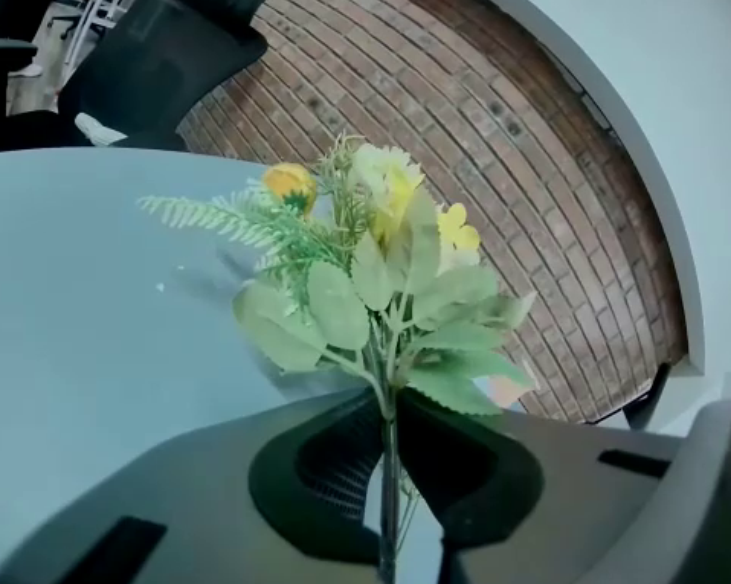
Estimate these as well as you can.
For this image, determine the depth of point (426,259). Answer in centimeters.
Roughly 9.6 cm.
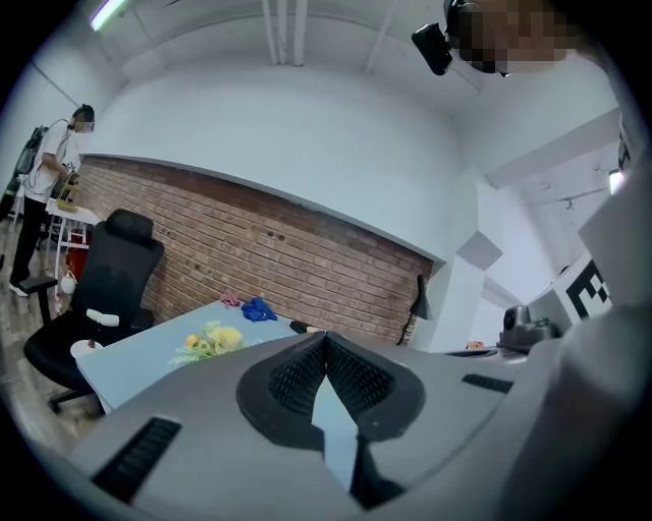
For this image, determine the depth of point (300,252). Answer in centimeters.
Roughly 90.0 cm.
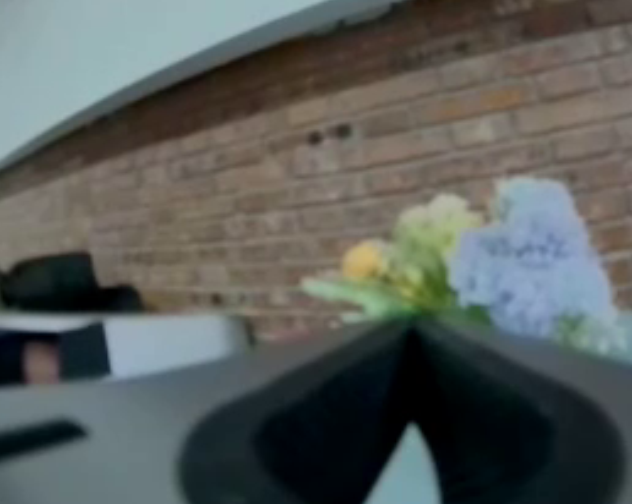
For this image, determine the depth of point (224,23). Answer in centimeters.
Roughly 67.5 cm.
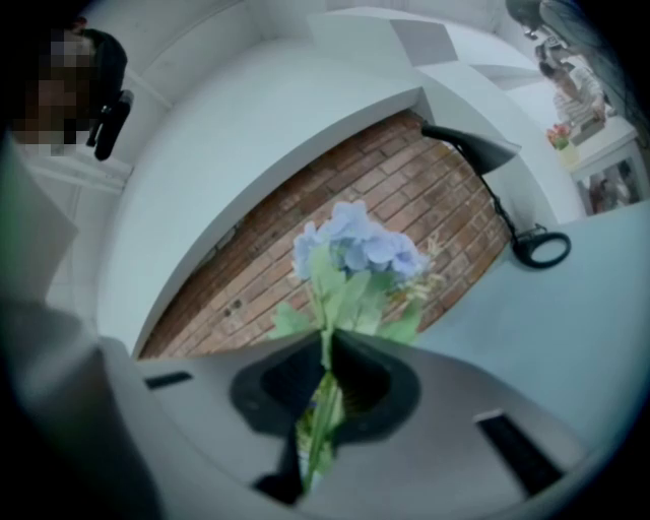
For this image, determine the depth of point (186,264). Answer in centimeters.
Roughly 44.9 cm.
